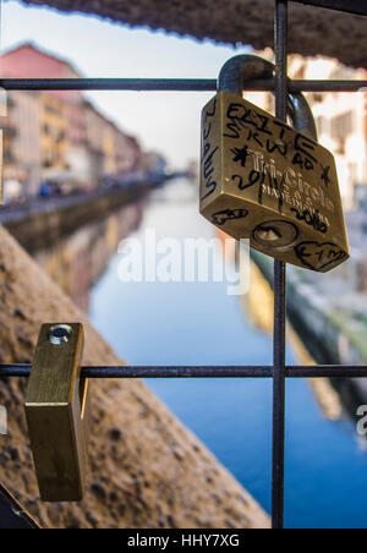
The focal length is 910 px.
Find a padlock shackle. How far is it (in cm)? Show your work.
Pixel: (263, 72)
Endpoints: (228, 61), (316, 129)
Size in pixels = √((316 − 228)² + (129 − 61)²) = 111 px
Physical size ≈ 3.5 cm
Distance from the camera = focal length × physical size ÷ size in pixels = 910 × 3.5 ÷ 111 = 28.7 cm
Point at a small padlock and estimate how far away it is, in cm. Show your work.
Pixel: (269, 175)
Endpoints: (220, 75), (318, 270)
Size in pixels = √((318 − 220)² + (270 − 75)²) = 218 px
Physical size ≈ 6.8 cm
Distance from the camera = focal length × physical size ÷ size in pixels = 910 × 6.8 ÷ 218 = 28.4 cm
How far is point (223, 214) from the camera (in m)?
0.278
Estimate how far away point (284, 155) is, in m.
0.283
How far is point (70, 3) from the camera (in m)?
0.333
